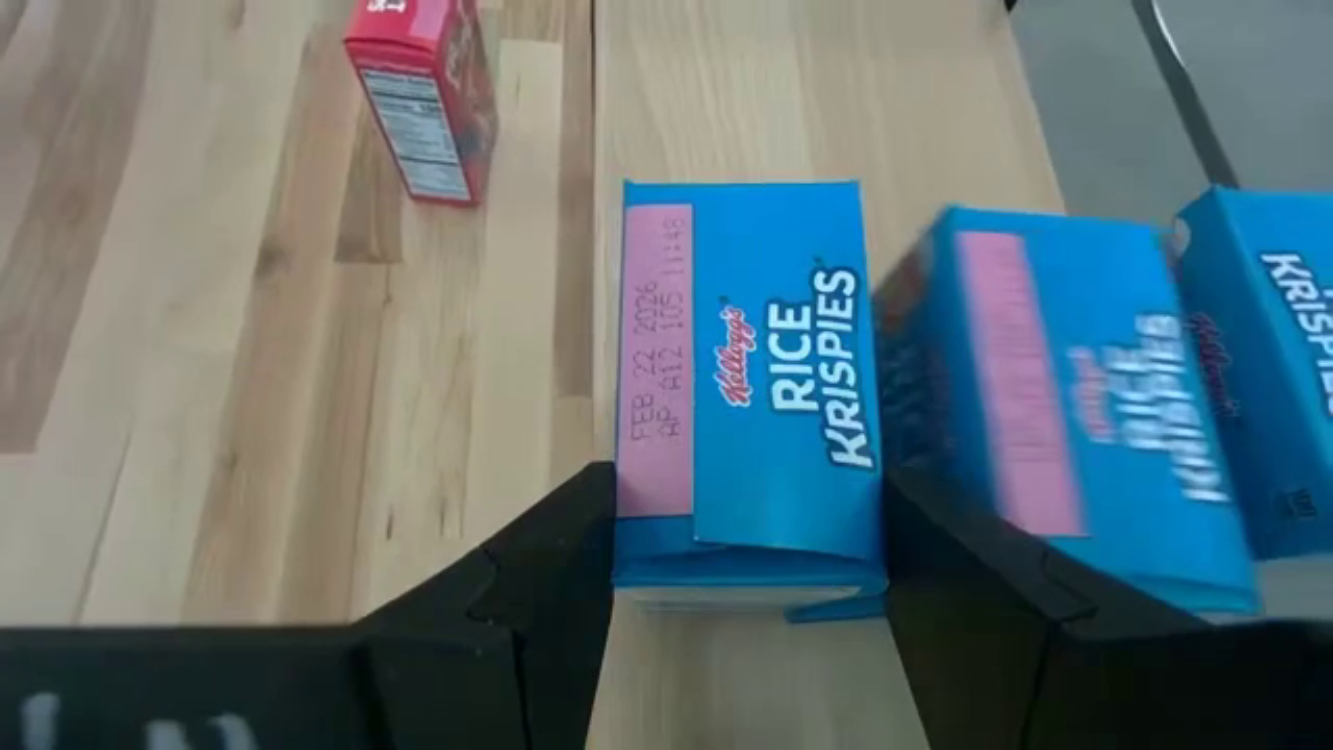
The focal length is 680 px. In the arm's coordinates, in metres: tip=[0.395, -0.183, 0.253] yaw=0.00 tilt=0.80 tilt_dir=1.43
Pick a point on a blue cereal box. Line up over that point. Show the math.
Blue cereal box: at (750, 428)
Going straight down, the gripper lands at: (740, 494)
Gap right in the picture ~ -0.001 m
Gap up in the picture ~ 0.007 m
Picture right, in the arm's axes = (cos(yaw), sin(yaw)) = (cos(0.00), sin(0.00)) = (1.000, 0.000)
Picture up, in the arm's axes = (-sin(yaw), cos(yaw)) = (0.000, 1.000)
Move = gap right * picture right + gap up * picture up = -0.001 * (1.000, 0.000) + 0.007 * (0.000, 1.000) = (-0.001, 0.007) m
Goal = tip + move = (0.395, -0.183) + (-0.001, 0.007) = (0.394, -0.176) m
Length of the move = sqrt((-0.001)**2 + 0.007**2) = 0.007 m
Lined up before moving (within 0.02 m)? 0.007 < 0.02, so yes
